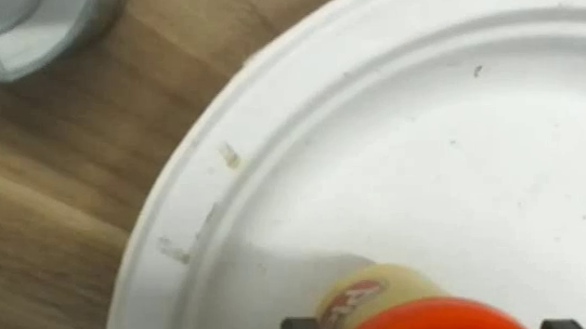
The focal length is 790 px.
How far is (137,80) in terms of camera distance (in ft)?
0.64

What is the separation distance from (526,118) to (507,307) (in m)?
0.05

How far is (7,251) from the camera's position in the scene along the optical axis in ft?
0.65

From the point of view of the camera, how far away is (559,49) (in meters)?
0.20

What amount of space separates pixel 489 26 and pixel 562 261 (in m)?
0.07

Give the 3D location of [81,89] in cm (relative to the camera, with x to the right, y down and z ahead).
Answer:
(-5.1, -1.8, 19.4)

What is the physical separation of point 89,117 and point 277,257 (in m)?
0.06

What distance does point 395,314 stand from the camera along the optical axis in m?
0.15

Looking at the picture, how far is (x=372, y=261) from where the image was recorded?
0.21m

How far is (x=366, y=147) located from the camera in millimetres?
204

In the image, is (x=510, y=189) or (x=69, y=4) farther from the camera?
(x=510, y=189)

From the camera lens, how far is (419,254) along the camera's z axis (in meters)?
0.21

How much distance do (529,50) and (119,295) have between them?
11.6 centimetres

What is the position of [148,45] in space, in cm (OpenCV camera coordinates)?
(-3.4, -2.8, 19.4)

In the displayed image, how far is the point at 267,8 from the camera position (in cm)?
19.6

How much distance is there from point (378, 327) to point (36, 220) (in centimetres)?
9.7

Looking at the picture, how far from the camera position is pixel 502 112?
0.680 ft

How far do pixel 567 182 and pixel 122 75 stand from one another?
0.389 feet

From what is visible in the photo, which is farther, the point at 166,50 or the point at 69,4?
the point at 166,50

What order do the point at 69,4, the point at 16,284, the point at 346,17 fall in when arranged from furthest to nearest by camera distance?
the point at 16,284, the point at 346,17, the point at 69,4

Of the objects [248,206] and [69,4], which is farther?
[248,206]

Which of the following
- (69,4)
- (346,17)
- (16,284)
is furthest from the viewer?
(16,284)

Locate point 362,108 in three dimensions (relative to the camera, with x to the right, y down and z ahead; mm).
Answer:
(17, -13, 196)
